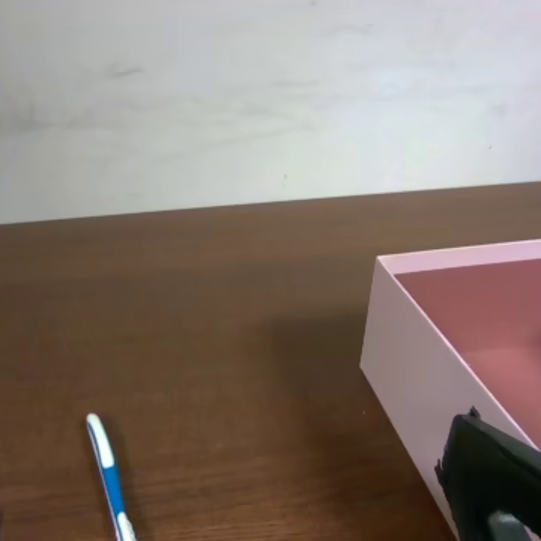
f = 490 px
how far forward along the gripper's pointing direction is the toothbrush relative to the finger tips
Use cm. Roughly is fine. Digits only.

16

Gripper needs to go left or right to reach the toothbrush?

left

